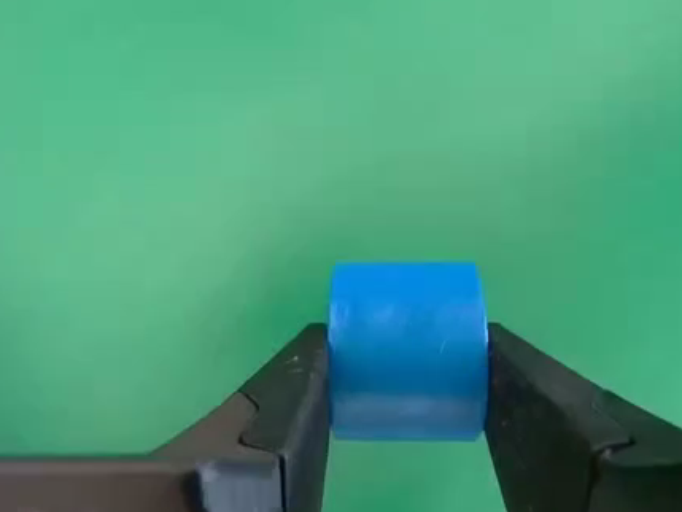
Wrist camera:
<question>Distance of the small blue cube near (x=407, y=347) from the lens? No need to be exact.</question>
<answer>4 inches</answer>
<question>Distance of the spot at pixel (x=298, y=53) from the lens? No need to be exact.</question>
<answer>7 inches</answer>
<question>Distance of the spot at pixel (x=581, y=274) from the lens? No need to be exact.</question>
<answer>7 inches</answer>
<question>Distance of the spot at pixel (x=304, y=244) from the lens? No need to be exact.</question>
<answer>7 inches</answer>
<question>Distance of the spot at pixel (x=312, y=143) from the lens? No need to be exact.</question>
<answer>7 inches</answer>
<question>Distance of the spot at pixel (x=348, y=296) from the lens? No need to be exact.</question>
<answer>4 inches</answer>
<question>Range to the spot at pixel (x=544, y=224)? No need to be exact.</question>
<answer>7 inches</answer>
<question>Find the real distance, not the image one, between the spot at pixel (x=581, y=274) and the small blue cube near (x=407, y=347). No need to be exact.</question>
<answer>4 inches</answer>
